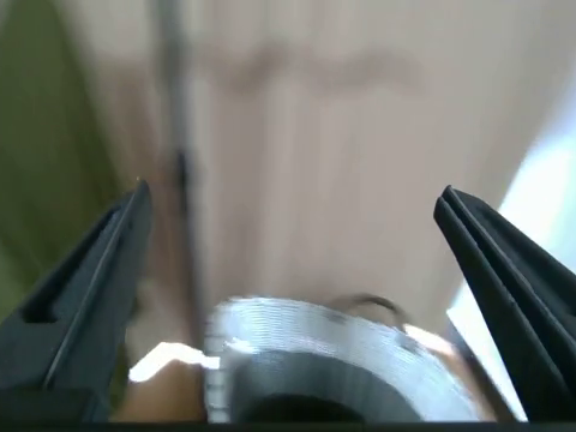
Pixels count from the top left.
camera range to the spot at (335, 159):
85.5 cm
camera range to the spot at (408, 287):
116.1 cm
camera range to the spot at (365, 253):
104.9 cm
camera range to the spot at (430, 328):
130.6 cm
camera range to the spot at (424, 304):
122.3 cm
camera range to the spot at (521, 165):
92.0 cm
